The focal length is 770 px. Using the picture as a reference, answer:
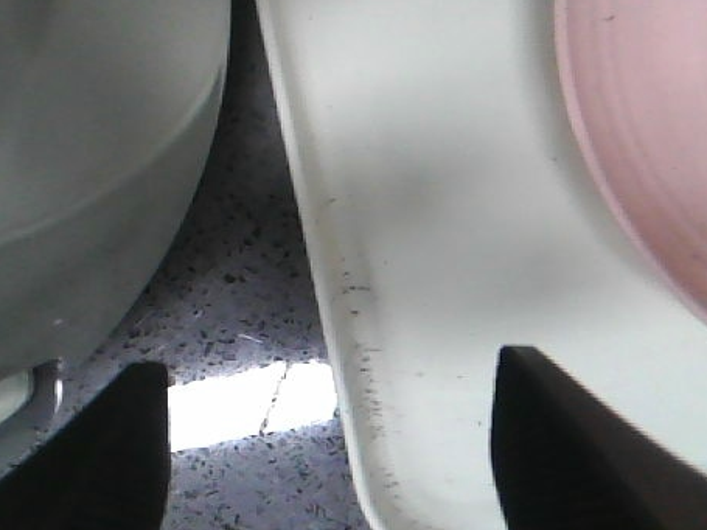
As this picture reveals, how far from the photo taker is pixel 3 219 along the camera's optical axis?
0.362ft

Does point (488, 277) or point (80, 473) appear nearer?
point (80, 473)

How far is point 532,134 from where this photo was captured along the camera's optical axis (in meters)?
0.211

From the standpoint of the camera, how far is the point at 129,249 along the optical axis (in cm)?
16.8

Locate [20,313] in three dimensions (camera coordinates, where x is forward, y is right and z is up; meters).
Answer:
(0.131, -0.057, -0.008)

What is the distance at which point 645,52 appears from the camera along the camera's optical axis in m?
0.208

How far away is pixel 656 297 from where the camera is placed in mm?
211

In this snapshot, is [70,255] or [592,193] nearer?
[70,255]

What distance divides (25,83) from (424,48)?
13.1 centimetres

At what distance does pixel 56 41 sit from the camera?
105mm

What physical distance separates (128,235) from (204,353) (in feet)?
0.228

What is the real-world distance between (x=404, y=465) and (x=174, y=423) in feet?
0.221

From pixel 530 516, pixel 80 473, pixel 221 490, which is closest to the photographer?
pixel 80 473

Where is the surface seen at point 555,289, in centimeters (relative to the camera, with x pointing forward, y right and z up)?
(21.2, 5.5, -0.7)

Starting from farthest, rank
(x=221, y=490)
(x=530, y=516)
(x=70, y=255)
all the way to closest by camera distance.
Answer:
1. (x=221, y=490)
2. (x=70, y=255)
3. (x=530, y=516)

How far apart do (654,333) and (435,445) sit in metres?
0.066

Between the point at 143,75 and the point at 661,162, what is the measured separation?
140 mm

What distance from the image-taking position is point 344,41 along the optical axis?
208 mm

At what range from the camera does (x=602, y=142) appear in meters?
0.208

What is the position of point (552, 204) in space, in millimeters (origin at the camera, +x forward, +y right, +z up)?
(212, 54, 17)

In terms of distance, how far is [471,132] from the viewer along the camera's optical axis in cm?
21.1

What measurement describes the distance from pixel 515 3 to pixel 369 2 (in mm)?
40

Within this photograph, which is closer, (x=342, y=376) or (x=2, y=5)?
(x=2, y=5)
